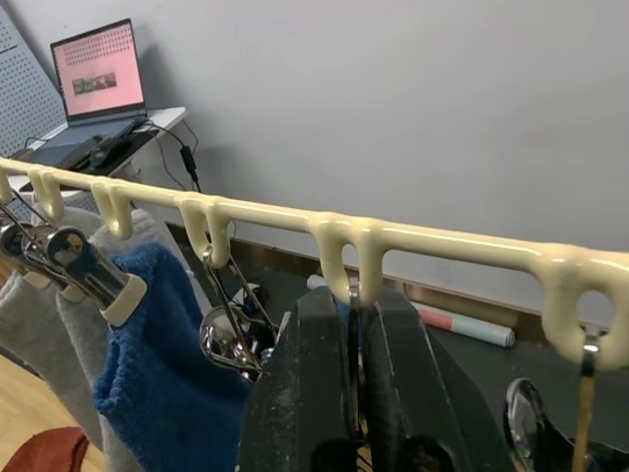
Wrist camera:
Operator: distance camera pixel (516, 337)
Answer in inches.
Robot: 44.2
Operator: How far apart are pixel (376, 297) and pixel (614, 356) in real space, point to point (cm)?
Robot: 4.0
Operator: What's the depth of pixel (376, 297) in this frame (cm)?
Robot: 8.5
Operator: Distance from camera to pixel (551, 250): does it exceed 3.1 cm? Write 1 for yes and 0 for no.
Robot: 1
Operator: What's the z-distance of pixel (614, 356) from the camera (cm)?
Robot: 7.3
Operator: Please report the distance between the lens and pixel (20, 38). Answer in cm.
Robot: 140.9
